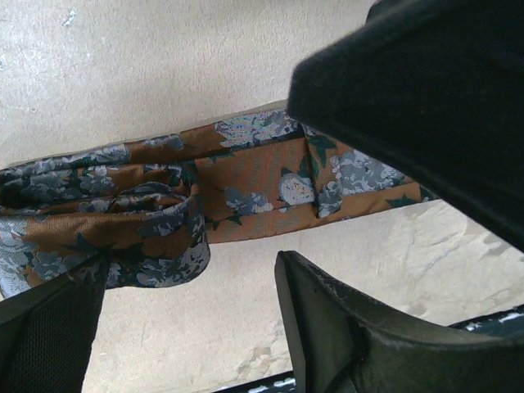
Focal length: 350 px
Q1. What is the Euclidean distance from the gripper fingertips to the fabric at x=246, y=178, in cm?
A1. 4.4

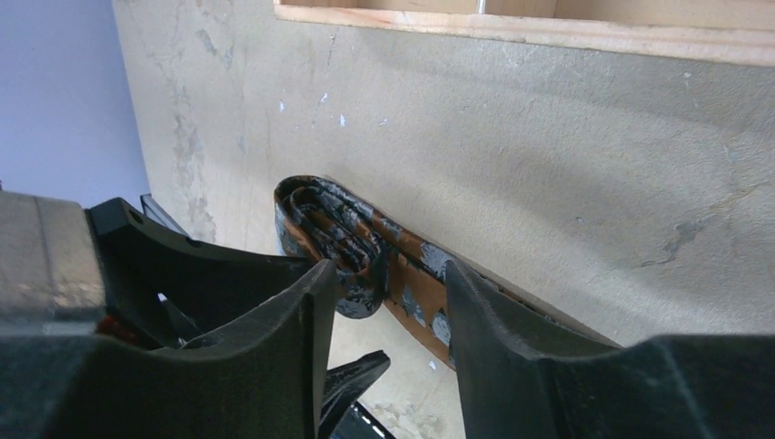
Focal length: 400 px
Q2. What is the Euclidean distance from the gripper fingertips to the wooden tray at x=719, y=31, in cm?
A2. 11.2

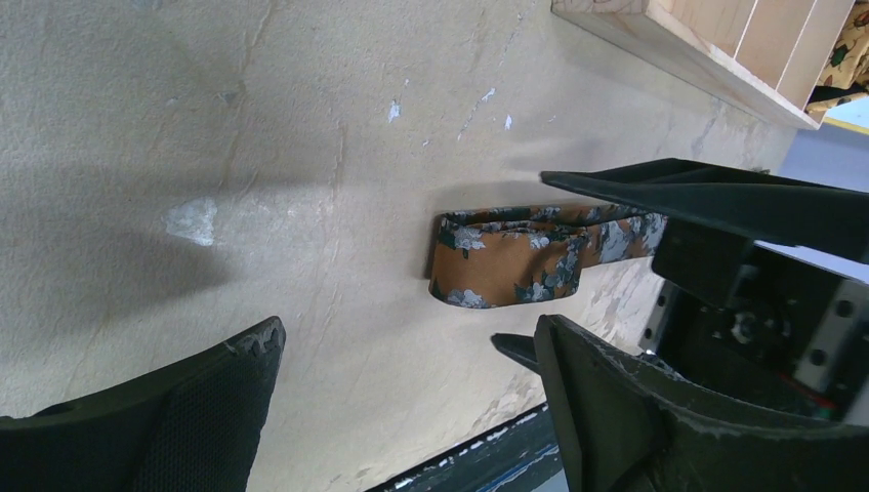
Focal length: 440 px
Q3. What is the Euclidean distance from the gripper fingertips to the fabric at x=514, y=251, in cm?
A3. 7.4

